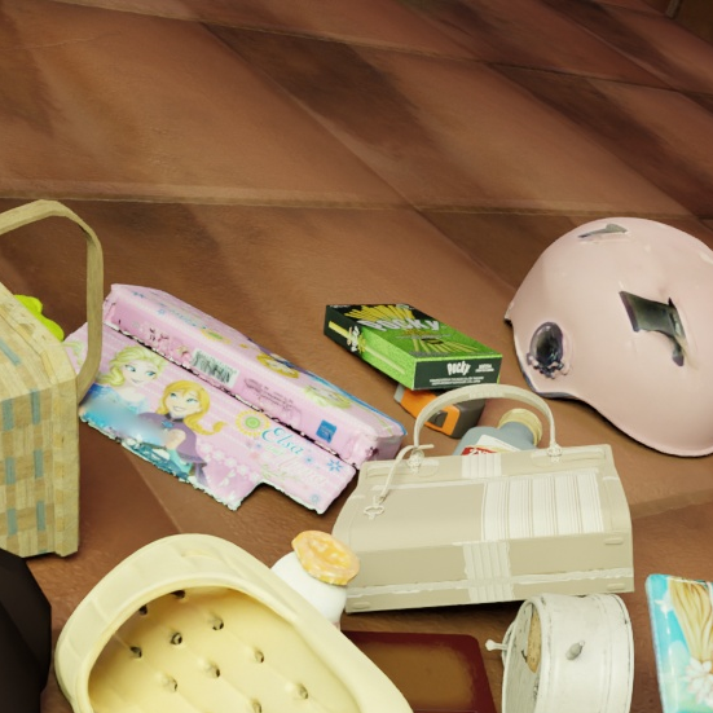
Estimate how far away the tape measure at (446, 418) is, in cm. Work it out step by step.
Endpoints: (394, 399), (481, 414)
True span ≈ 7.1 cm
Span in pixels = sqrt((481 - 394)^2 + (414 - 399)^2) = 88 px
Focal length ≈ 1190 px
Depth = focal length * true span / span in pixels = 1190 * 7.1 / 88 = 96.0 cm
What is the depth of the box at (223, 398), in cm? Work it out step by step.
Endpoints: (105, 298), (390, 457)
True span ≈ 22.8 cm
Span in pixels = sqrt((390 - 105)^2 + (457 - 298)^2) = 326 px
Depth = focal length * true span / span in pixels = 1190 * 22.8 / 326 = 83.2 cm
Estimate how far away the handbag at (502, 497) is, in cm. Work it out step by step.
Endpoints: (332, 525), (631, 525)
True span ≈ 19.7 cm
Span in pixels = 631 - 332 = 299 px
Depth = focal length * true span / span in pixels = 1190 * 19.7 / 299 = 78.4 cm
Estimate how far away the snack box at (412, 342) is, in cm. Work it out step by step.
Endpoints: (329, 305), (478, 383)
True span ≈ 13.6 cm
Span in pixels = sqrt((478 - 329)^2 + (383 - 305)^2) = 168 px
Depth = focal length * true span / span in pixels = 1190 * 13.6 / 168 = 96.3 cm
